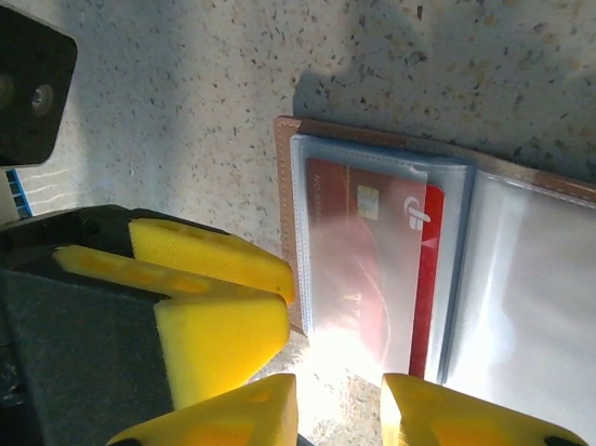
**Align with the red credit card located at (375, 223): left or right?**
right

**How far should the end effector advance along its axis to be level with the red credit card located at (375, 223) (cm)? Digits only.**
5.9

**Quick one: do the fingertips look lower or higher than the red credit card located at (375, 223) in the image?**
lower

